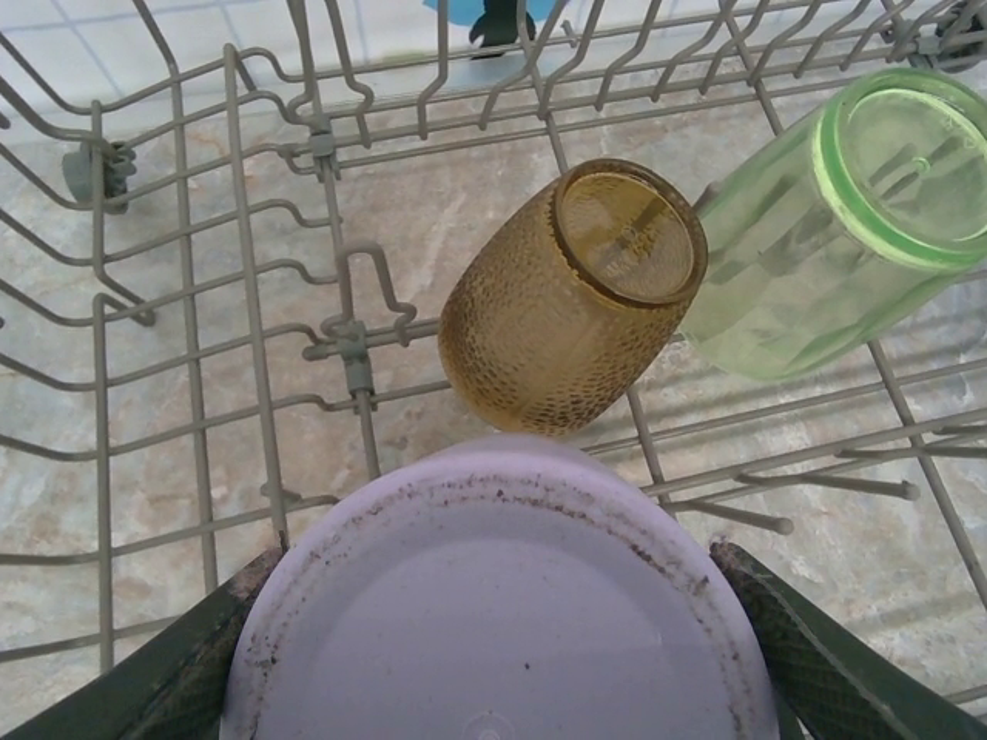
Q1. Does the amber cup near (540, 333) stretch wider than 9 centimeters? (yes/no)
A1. No.

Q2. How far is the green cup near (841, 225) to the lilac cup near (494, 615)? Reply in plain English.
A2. Straight line: 15.4 centimeters.

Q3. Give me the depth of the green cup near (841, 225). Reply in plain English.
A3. It's roughly 16.8 centimeters from the lens.

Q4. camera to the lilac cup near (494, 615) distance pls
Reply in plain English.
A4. Somewhere near 7.3 centimeters.

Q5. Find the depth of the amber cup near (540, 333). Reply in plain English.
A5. Roughly 17.5 centimeters from the viewpoint.

